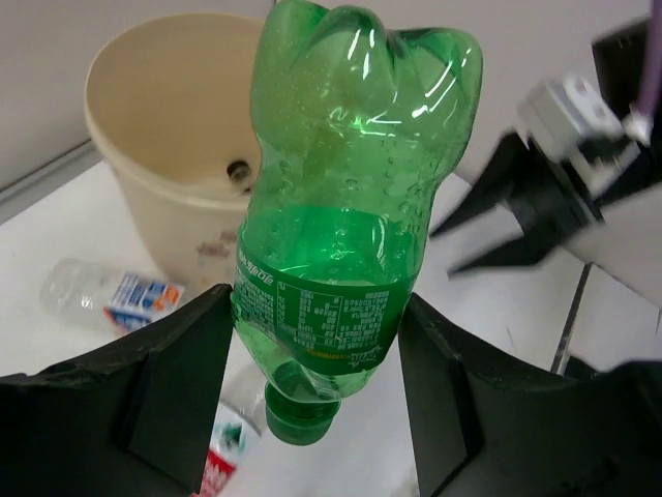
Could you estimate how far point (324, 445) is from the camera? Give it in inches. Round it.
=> About 18in
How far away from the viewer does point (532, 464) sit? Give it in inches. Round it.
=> About 2in
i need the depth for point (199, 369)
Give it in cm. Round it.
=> About 11cm
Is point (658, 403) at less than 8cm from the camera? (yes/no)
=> Yes
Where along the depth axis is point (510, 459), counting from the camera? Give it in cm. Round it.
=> About 6cm
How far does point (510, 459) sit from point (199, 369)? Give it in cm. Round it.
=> About 8cm
